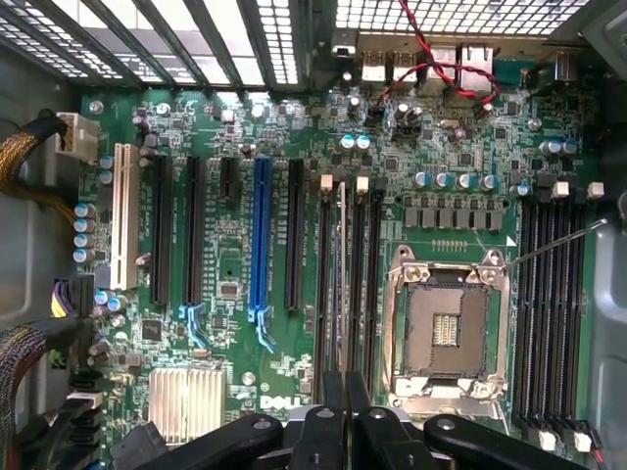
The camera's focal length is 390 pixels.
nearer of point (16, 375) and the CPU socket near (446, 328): Point (16, 375).
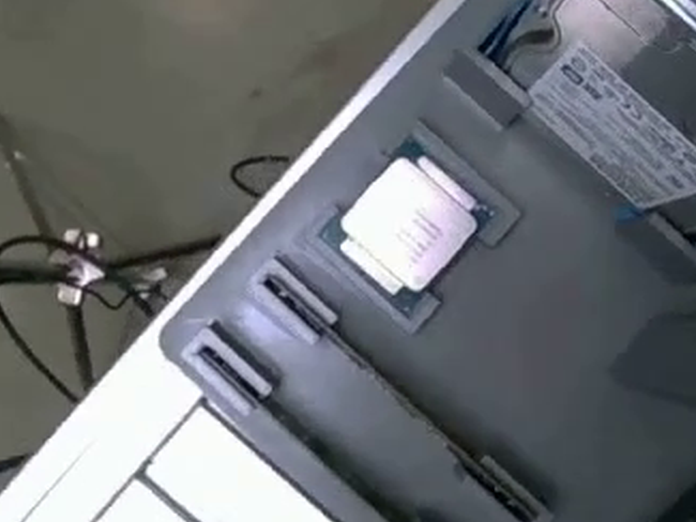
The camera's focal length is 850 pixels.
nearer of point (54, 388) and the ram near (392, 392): The ram near (392, 392).
